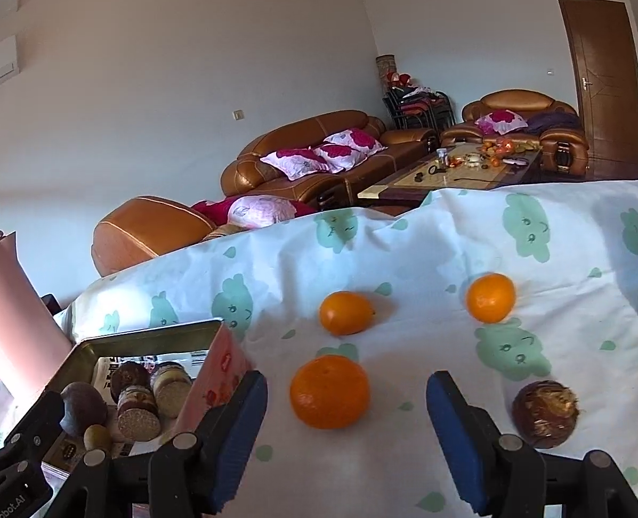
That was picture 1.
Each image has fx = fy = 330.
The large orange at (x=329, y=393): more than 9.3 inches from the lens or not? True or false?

False.

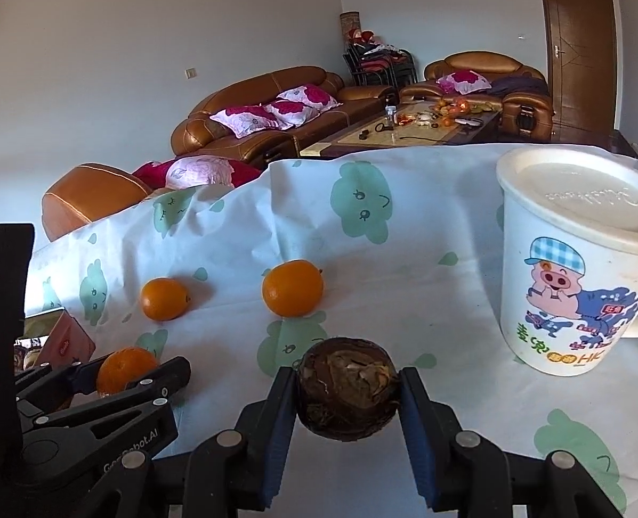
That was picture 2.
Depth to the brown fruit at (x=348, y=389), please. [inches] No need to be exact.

4 inches.

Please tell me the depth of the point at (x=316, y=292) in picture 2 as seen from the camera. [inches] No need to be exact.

8 inches.

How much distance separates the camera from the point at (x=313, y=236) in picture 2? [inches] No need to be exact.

9 inches.

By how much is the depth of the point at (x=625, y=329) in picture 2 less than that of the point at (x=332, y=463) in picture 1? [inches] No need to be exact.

2 inches.

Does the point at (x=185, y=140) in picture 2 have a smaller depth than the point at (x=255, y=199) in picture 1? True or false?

False.

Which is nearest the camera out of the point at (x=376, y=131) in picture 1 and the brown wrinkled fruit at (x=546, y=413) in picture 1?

The brown wrinkled fruit at (x=546, y=413) in picture 1.

